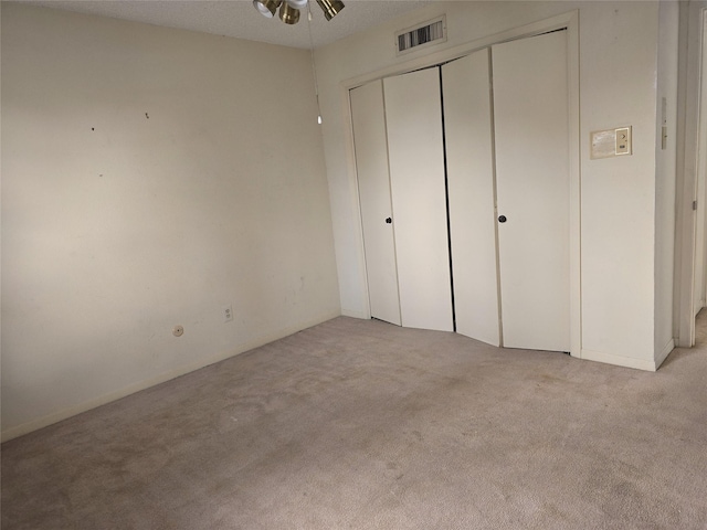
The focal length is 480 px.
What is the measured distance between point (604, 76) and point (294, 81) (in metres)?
2.44

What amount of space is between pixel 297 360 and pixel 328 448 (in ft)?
4.10

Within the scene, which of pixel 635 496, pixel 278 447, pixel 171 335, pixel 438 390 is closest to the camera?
pixel 635 496

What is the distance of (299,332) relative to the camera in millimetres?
4172

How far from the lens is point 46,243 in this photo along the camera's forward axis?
2838mm

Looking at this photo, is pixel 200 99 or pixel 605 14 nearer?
pixel 605 14

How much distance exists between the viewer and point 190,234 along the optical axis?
3.47m

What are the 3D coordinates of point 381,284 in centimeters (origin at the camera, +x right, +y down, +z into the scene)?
(25, 17, 421)

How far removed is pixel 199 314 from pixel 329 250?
54.9 inches

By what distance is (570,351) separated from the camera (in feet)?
10.2

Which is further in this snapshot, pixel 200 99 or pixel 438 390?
pixel 200 99

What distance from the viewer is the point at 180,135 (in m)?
3.38

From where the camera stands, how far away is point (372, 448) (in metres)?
2.30

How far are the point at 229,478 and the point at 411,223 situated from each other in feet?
7.75

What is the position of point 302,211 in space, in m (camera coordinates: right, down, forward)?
(-0.45, -0.47, 4.20)

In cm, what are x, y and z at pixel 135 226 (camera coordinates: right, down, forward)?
(-146, -25, 319)

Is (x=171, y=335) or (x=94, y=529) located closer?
(x=94, y=529)

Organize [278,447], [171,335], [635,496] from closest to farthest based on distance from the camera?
[635,496], [278,447], [171,335]

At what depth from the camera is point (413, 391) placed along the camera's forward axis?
284cm

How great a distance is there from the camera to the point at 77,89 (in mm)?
2920

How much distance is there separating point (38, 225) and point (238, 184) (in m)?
1.38

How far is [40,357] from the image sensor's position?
285 centimetres

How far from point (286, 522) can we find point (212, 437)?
2.81ft
